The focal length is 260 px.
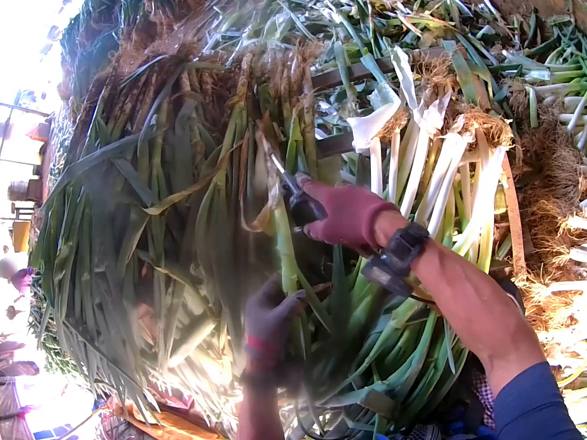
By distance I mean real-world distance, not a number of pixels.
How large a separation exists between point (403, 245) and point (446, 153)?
248mm

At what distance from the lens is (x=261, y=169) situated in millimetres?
461

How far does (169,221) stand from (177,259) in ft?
0.255

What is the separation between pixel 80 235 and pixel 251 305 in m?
0.386

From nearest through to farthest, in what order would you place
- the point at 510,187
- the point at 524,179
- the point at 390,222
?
the point at 390,222, the point at 510,187, the point at 524,179

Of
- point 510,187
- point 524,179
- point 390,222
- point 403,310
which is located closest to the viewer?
point 390,222

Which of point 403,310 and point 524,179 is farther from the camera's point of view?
point 524,179

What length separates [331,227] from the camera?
0.318m

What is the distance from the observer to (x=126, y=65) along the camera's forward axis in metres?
1.586

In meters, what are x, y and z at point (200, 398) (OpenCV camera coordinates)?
(-0.231, 0.440, 0.485)

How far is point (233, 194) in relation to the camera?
18.15 inches

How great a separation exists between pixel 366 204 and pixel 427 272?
110 millimetres

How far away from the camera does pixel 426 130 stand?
1.296 feet

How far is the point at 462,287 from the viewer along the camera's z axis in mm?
214

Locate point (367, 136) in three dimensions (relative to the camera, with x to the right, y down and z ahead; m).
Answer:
(0.133, -0.151, 0.429)

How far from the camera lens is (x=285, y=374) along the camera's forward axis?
1.063ft

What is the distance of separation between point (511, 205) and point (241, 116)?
595 mm

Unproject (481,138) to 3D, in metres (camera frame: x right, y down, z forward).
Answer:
(0.357, -0.156, 0.371)

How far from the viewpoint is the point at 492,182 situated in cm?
35.0

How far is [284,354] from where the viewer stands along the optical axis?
0.327m

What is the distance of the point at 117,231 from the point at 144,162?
15.0cm

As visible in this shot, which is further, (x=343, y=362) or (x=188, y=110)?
(x=188, y=110)

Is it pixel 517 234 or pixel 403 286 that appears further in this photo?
pixel 517 234
